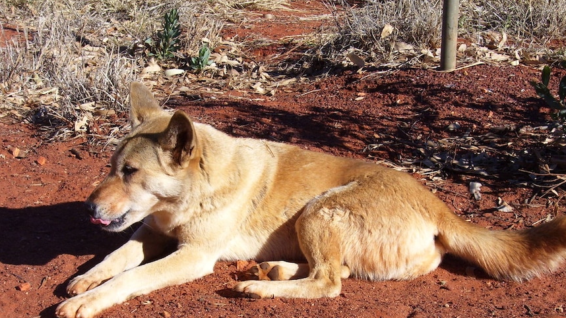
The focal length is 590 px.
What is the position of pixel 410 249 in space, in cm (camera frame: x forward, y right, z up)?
(413, 89, -63)

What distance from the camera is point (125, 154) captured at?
13.3 ft

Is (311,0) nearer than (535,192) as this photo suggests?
No

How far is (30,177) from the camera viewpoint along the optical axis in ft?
18.5

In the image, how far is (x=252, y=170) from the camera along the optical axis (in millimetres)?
4484

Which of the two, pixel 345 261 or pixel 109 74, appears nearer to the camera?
pixel 345 261

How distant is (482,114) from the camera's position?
6.42 m

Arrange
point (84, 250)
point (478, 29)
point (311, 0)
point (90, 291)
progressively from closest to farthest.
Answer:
point (90, 291) < point (84, 250) < point (478, 29) < point (311, 0)

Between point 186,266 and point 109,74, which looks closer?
point 186,266

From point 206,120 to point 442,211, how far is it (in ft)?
10.6

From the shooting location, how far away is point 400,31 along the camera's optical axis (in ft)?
26.3

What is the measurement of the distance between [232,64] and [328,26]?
6.00 ft

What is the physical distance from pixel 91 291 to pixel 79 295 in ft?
0.26

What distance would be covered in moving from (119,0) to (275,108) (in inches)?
218

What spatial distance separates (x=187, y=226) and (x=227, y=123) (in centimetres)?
249

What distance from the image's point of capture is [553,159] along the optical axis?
5422mm

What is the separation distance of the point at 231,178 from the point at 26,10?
26.9 ft

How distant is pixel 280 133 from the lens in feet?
20.9

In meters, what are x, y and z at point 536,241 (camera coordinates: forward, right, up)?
(3.87, 1.66, -0.54)

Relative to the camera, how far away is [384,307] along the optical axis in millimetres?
3773

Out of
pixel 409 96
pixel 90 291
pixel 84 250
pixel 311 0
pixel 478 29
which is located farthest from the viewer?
pixel 311 0

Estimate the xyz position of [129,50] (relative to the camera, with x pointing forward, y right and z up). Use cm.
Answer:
(887, -230, 163)

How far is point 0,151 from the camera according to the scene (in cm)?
614
